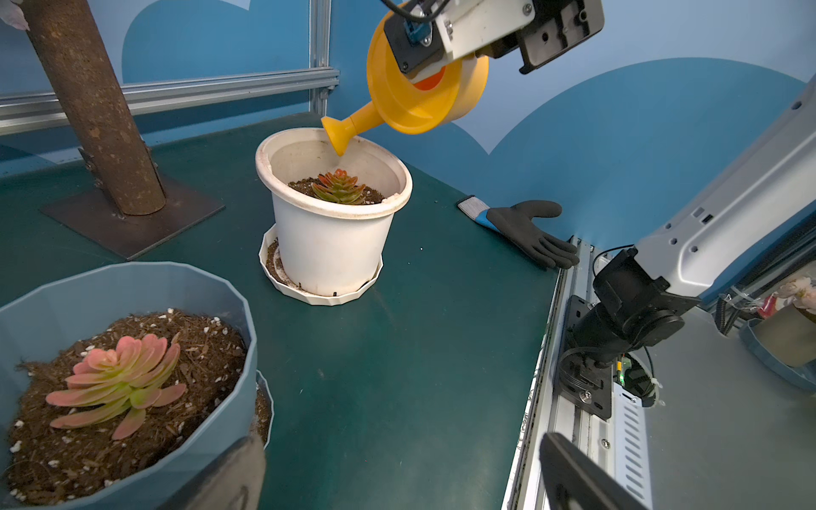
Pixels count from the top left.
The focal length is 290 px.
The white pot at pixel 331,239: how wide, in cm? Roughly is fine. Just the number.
15
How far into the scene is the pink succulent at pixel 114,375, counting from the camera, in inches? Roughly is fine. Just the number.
7
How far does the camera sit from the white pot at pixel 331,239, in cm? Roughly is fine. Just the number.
29
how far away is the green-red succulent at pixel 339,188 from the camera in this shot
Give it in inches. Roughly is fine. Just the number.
12
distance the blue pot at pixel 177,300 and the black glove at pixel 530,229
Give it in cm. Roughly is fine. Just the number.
54
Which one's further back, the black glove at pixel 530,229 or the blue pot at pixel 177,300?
black glove
